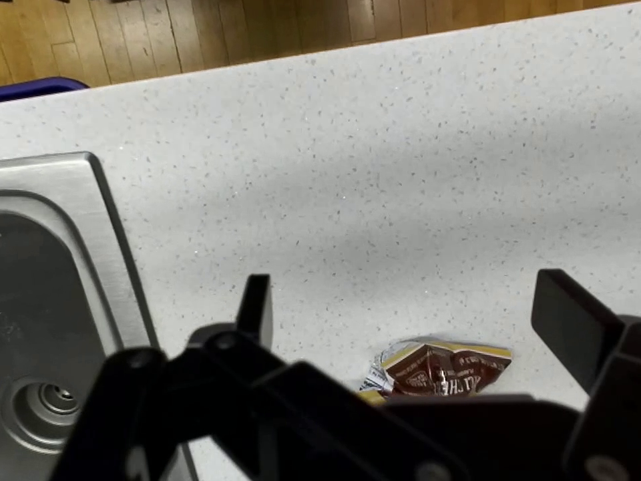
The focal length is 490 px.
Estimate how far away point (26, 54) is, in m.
1.183
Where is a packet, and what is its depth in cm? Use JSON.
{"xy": [426, 366], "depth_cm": 36.7}
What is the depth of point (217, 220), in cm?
37.6
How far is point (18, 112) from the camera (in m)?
0.352
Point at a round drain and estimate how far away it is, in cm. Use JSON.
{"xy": [41, 406], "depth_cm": 63.8}
